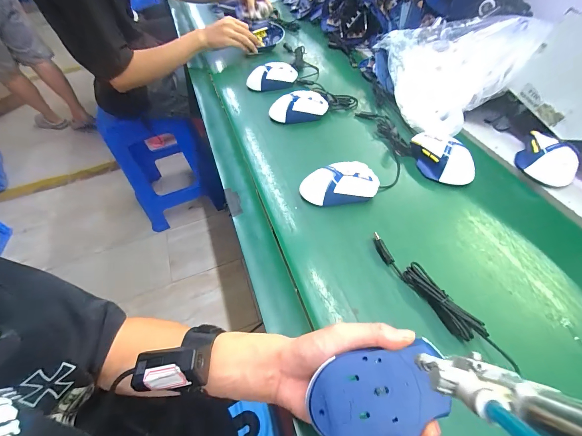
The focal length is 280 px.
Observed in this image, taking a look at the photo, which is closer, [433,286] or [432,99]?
[433,286]

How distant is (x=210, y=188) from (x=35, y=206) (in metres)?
1.35

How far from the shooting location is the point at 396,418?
0.21 meters

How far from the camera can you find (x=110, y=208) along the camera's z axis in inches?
69.49

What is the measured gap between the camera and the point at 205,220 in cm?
147.2

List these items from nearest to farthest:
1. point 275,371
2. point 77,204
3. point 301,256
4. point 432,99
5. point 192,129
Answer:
1. point 275,371
2. point 301,256
3. point 432,99
4. point 192,129
5. point 77,204

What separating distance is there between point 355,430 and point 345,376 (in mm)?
37

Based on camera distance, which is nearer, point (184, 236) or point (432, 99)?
point (432, 99)

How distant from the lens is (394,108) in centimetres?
58.5

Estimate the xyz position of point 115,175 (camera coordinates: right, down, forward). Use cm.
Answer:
(-127.5, -30.6, 200.1)

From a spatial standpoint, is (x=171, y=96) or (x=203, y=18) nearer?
(x=171, y=96)

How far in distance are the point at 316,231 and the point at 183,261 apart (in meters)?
1.14

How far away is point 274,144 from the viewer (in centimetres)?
63.1

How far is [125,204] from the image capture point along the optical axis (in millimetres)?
1760

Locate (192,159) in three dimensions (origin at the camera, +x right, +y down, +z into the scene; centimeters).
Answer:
(-49.9, -29.7, 139.1)

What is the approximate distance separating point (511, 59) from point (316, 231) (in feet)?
1.49

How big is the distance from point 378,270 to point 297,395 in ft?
0.63

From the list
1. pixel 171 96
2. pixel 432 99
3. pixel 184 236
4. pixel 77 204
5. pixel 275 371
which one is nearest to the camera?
pixel 275 371

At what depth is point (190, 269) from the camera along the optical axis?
1338 mm

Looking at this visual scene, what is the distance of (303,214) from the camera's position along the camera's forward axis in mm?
446

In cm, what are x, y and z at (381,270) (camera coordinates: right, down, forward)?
(12.4, 7.1, 37.7)

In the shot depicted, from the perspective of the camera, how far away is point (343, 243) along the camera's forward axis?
0.40 m

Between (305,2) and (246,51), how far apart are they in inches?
18.23
